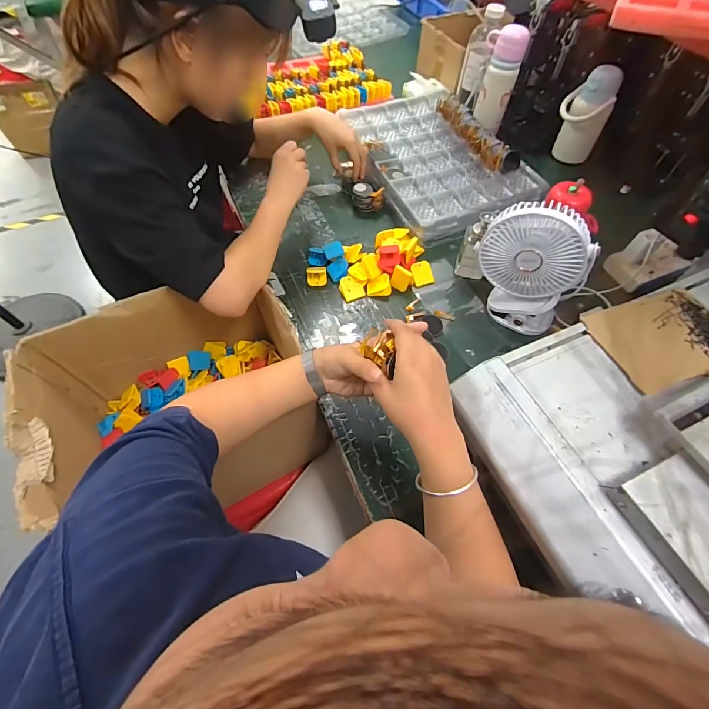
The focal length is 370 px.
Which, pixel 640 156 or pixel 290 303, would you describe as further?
pixel 640 156

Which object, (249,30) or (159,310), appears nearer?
(249,30)

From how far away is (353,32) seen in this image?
1327mm

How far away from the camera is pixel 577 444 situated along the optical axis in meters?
0.37

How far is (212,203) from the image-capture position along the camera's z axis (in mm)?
805

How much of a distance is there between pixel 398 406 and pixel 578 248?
360mm

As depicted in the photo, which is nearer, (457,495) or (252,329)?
(457,495)

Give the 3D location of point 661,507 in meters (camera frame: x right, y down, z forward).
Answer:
(0.261, 0.130, 0.313)

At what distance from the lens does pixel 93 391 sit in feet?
2.23

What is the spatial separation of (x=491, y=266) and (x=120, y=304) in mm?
602

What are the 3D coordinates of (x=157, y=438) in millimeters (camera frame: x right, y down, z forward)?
(-197, 84, 368)

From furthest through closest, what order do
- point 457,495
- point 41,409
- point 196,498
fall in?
point 41,409 > point 457,495 > point 196,498

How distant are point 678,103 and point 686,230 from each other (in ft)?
1.42

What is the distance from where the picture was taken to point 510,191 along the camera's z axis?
767 mm

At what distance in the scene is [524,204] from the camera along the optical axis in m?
0.52

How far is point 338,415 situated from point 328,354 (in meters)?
0.15

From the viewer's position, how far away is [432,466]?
358 mm

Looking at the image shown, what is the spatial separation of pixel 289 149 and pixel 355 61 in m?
0.66

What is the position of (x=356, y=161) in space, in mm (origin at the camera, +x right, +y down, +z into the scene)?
(4, -416, 796)

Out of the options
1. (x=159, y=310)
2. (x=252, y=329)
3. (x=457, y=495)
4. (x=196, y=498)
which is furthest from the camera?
(x=252, y=329)

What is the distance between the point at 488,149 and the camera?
2.571 ft

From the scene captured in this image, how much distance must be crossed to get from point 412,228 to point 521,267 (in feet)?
0.81

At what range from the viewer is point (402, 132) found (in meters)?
0.89
